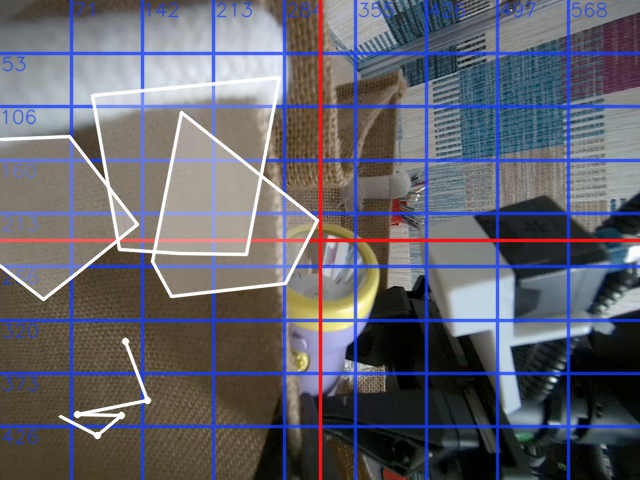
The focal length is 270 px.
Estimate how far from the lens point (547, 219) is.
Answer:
approx. 10.0 centimetres
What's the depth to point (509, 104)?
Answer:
approx. 67.2 centimetres
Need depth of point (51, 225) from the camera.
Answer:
approx. 9.2 centimetres
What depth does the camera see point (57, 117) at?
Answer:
approx. 4.1 centimetres
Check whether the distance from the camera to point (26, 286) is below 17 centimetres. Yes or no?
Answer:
yes
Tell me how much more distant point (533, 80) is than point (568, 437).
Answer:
approx. 49.9 centimetres
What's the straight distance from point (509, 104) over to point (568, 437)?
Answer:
approx. 73.8 centimetres
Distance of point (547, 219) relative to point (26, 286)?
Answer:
approx. 20.0 centimetres
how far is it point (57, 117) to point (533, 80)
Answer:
approx. 86.9 centimetres
